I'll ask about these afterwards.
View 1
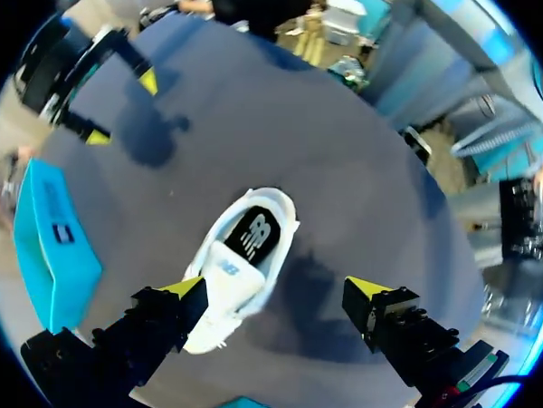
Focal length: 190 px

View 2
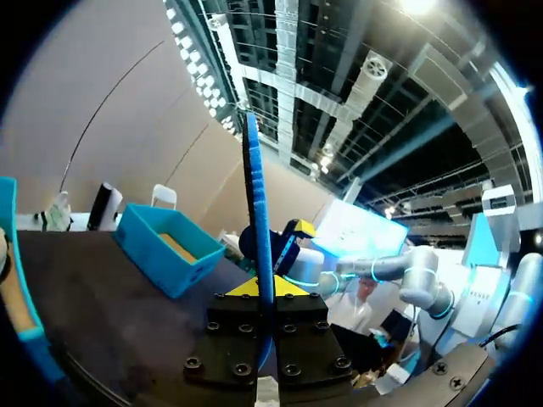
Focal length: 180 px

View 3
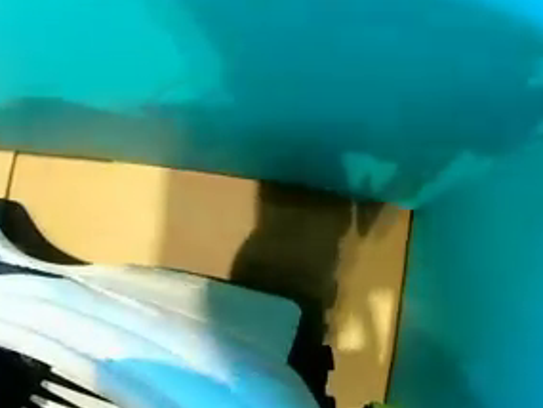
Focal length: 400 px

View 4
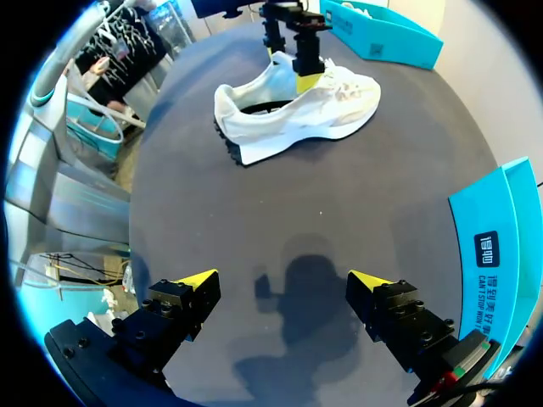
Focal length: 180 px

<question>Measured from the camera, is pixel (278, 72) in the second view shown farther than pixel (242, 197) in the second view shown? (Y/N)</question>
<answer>Y.</answer>
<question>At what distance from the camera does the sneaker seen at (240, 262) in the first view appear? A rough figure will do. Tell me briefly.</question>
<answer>Somewhere near 8 inches.</answer>
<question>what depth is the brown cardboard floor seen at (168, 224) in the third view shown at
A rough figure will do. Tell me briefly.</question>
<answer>Roughly 7 inches from the viewpoint.</answer>
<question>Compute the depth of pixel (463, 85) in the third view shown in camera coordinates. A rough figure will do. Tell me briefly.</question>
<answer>3 inches.</answer>
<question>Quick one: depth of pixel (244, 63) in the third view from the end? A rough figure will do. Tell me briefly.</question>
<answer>About 153 inches.</answer>
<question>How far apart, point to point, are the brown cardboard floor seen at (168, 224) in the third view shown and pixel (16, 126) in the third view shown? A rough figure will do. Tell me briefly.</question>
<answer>About 3 inches.</answer>
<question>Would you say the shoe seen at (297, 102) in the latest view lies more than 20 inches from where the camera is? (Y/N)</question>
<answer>N.</answer>
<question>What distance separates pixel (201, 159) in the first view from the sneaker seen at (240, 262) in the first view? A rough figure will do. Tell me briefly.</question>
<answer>About 8 inches apart.</answer>
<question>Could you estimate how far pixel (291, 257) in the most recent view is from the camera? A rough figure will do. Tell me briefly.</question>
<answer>Its depth is about 9 inches.</answer>
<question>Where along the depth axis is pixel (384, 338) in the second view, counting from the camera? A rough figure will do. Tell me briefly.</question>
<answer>Close to 63 inches.</answer>
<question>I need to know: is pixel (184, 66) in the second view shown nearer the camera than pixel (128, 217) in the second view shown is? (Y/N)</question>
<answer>N.</answer>
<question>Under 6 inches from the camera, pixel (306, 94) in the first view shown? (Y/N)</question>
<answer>N.</answer>
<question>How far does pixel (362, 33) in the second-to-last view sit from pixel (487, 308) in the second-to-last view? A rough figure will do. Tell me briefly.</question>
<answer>They're about 3 inches apart.</answer>
